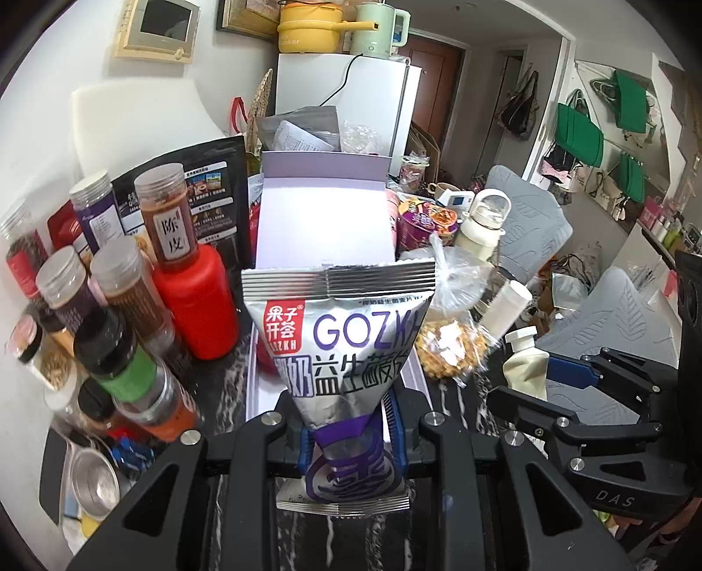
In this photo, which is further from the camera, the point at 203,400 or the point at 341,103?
the point at 341,103

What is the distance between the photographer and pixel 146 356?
210 mm

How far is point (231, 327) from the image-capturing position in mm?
365

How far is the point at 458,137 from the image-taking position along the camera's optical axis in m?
2.854

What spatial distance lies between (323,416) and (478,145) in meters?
3.399

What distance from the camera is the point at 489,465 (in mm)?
63

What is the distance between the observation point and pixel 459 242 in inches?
23.23

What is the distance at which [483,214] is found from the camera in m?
0.513

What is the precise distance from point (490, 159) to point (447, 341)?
2.884 meters

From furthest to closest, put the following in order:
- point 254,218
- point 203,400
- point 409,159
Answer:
point 409,159, point 254,218, point 203,400

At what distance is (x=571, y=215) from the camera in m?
1.517

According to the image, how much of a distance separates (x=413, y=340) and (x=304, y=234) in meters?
0.359

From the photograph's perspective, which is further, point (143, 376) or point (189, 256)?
point (189, 256)

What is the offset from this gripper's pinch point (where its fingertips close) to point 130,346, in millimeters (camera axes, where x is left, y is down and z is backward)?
(198, 10, -51)

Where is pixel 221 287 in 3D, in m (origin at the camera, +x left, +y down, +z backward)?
(0.163, -0.013, -0.318)

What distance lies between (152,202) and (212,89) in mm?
526

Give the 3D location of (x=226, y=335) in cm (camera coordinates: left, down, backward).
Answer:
(17.8, 5.5, -35.9)

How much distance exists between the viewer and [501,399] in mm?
122

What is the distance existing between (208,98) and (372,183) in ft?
1.603

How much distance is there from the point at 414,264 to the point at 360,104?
38.17 inches

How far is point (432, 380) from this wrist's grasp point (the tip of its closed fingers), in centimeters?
30.5

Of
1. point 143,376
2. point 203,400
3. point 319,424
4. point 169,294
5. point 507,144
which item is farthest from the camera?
point 507,144

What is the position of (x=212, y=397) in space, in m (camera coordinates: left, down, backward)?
(0.193, 0.140, -0.325)

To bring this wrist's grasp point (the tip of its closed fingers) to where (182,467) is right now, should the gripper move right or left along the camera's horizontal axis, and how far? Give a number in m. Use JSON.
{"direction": "left", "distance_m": 0.045}

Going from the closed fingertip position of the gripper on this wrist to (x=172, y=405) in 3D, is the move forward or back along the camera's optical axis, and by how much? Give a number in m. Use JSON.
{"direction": "forward", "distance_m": 0.104}

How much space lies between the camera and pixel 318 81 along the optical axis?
0.710 meters

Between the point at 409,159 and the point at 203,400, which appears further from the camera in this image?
the point at 409,159
